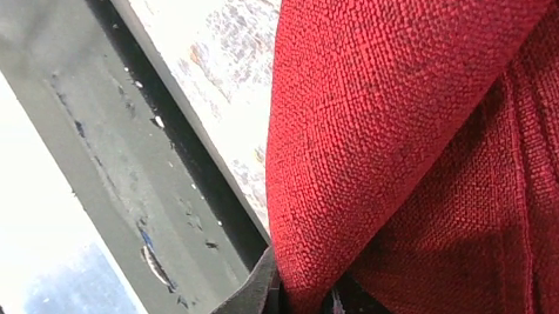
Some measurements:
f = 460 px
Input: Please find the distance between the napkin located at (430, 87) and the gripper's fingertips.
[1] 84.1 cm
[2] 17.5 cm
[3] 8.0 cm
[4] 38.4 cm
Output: 3
